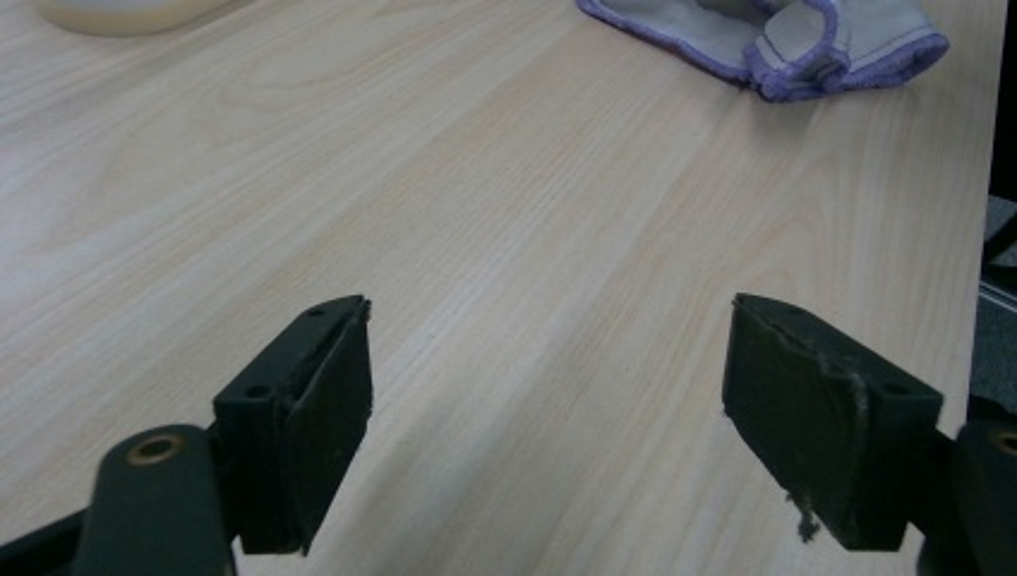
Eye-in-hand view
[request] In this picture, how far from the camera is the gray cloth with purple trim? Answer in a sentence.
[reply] The gray cloth with purple trim sits about 22.1 centimetres away.
